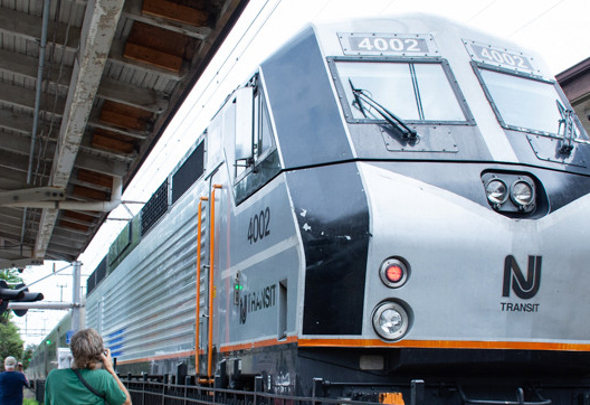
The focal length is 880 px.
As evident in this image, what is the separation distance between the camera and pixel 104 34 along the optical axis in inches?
218

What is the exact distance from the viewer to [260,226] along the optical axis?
6565 mm

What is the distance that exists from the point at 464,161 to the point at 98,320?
14641mm

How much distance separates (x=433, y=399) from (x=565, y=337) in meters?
1.01

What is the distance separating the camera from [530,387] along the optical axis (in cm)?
605

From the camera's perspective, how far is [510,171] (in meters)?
6.21

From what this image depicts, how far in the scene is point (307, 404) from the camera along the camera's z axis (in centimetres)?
468

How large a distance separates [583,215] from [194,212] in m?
4.07

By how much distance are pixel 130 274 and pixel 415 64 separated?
8.36m

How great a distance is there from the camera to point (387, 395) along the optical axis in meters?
5.59

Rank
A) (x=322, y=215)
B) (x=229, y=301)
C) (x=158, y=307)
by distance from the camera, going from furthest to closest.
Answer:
(x=158, y=307) → (x=229, y=301) → (x=322, y=215)

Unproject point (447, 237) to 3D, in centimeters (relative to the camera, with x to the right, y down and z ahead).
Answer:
(100, 23, 577)

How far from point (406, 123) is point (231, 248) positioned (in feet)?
6.27

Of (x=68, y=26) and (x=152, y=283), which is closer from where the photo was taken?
(x=68, y=26)

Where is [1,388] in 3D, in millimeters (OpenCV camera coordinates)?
(-4992, 3164, 14817)

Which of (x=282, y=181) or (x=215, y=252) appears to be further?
(x=215, y=252)

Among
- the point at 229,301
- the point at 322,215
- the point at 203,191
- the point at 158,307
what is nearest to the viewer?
the point at 322,215

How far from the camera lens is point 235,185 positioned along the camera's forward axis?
24.1ft

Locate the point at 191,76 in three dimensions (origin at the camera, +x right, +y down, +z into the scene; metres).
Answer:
(-0.77, -0.93, 6.66)

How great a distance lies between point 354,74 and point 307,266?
67.7 inches

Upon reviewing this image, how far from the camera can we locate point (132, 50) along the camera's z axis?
260 inches

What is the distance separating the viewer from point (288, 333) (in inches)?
227

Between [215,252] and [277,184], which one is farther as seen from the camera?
[215,252]
